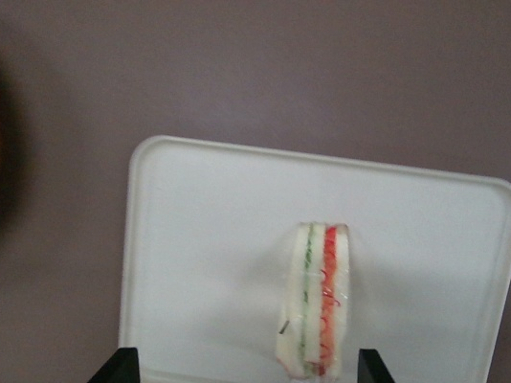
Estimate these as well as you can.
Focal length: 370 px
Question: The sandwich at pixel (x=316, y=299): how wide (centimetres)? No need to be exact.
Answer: Roughly 6 centimetres

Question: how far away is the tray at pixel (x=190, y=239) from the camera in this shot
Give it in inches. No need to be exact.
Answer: Roughly 15 inches

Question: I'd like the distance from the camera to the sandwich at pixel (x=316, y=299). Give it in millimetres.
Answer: Roughly 319 millimetres

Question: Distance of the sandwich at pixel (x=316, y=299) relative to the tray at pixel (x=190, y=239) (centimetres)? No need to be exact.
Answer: Roughly 14 centimetres

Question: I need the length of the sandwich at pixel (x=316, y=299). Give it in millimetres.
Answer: Roughly 145 millimetres

